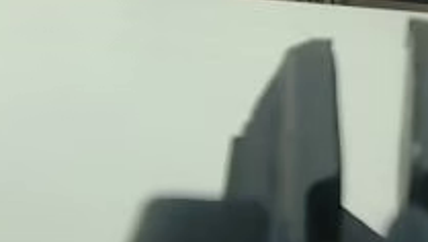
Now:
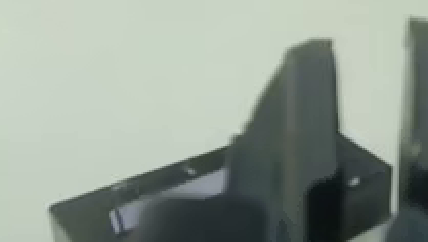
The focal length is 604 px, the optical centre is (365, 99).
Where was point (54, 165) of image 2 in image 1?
[57, 215]
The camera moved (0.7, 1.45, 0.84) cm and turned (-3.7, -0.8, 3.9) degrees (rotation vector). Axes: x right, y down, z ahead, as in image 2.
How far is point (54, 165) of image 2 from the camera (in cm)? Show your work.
Same point in image 1: (57, 215)
Lens distortion: small
With the camera's turn undone = (57, 215) rotated by (3.7, 0.8, -3.9) degrees = (78, 194)
Disparity in y = 194 − 165 = 29 px
Pixels from centre = 194 − 99 = 95 px
Depth = (focal length × move down − pixels from centre × move ahead) ÷ disparity = (604 × 1.45 − 95 × 0.84) ÷ 29 = (875.8 − 79.8) ÷ 29 = 796 ÷ 29 = 27.4 cm
